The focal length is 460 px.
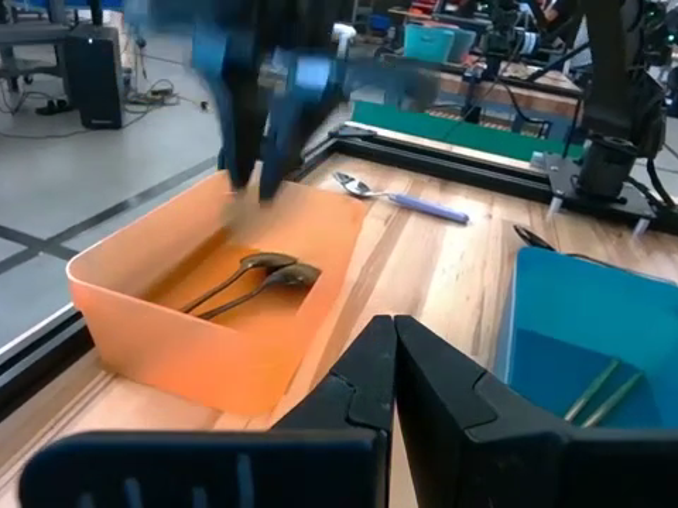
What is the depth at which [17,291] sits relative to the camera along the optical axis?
165.6 centimetres

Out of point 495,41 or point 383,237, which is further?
point 495,41

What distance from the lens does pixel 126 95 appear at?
12.289 ft

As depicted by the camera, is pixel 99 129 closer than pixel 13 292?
No

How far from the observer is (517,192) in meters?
0.618

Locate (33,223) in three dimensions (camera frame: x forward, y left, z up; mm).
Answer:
(2063, 1360, 135)

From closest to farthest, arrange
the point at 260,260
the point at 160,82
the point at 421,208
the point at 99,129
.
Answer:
1. the point at 260,260
2. the point at 421,208
3. the point at 99,129
4. the point at 160,82

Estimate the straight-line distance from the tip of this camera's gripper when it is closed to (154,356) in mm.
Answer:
180

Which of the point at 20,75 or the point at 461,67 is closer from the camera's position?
the point at 461,67

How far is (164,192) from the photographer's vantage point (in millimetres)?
2501

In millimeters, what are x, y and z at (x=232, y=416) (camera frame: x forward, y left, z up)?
(257, 60, -91)

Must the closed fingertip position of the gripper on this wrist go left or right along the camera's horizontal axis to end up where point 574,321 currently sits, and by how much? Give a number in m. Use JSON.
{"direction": "right", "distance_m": 0.166}

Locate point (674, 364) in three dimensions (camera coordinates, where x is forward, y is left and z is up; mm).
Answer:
(300, -228, -75)

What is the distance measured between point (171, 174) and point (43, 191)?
662 mm

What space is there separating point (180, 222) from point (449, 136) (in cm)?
129.1

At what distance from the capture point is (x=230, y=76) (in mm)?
252

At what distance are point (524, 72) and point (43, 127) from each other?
299.9 cm

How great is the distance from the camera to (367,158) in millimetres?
663

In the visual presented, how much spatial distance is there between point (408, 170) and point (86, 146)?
2881mm

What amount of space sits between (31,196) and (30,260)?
606 mm

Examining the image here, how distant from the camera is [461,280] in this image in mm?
415

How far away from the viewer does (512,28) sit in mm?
1465

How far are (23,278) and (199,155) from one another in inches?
60.55

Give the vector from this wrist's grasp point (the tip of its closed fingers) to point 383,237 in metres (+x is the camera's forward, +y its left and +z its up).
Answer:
(0.357, -0.032, 0.037)

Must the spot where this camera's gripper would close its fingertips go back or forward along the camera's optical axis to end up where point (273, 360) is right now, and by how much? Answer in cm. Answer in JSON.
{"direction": "forward", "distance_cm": 12.7}

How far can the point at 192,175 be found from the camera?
108.58 inches

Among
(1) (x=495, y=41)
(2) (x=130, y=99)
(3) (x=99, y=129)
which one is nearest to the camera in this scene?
(1) (x=495, y=41)
